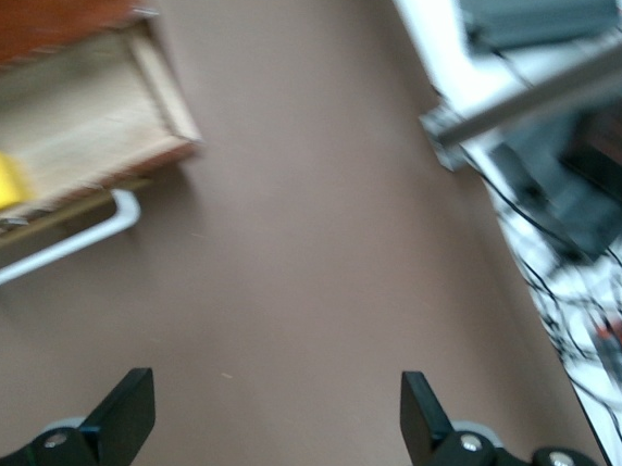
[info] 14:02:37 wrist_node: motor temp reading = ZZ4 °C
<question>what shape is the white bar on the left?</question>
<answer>it's a long straight bar that bends at its end.</answer>
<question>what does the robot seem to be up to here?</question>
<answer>maybe opening or closing a drawer</answer>
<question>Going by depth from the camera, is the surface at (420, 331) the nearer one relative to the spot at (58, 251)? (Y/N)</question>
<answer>N</answer>
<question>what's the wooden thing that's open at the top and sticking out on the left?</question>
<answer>an open drawer</answer>
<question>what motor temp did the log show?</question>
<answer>ZZ4 °C</answer>
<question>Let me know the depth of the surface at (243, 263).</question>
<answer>56.3 centimetres</answer>
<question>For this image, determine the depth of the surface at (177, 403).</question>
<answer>54.3 centimetres</answer>
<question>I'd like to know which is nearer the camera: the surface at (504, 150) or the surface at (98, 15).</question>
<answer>The surface at (98, 15)</answer>
